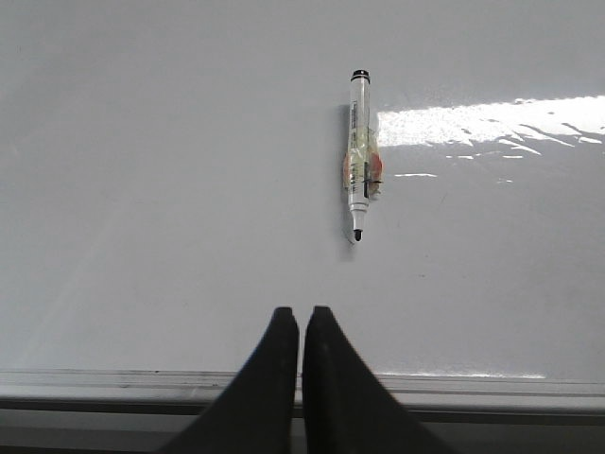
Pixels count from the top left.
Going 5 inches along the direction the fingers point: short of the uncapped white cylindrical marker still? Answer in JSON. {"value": true}
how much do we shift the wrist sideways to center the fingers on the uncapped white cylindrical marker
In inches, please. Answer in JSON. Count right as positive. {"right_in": 1.8}
